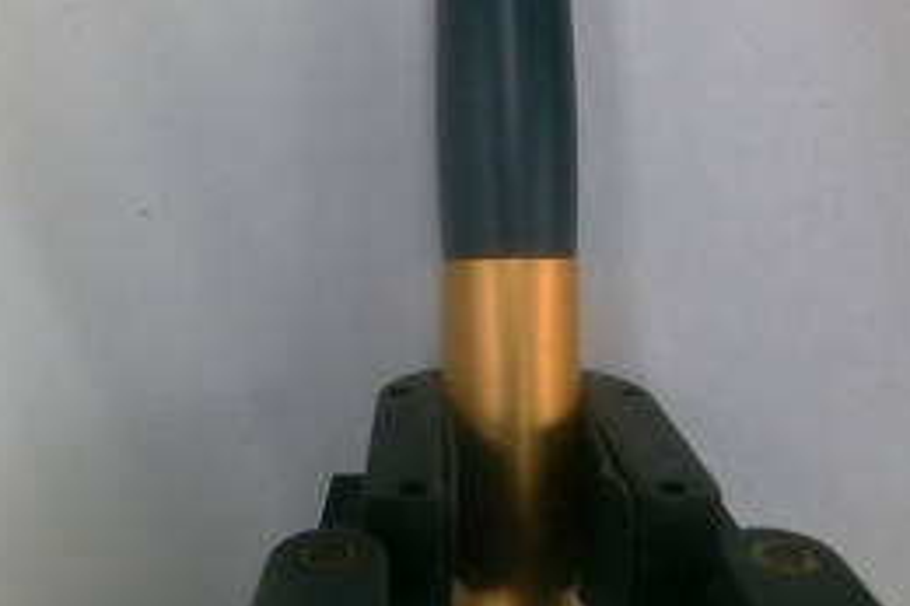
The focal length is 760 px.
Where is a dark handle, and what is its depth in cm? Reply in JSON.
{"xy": [505, 54], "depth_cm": 7.2}
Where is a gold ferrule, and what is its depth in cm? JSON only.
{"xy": [509, 352], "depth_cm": 7.6}
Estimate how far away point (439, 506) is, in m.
0.067
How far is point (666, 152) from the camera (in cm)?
10.0
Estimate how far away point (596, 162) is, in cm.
10.1
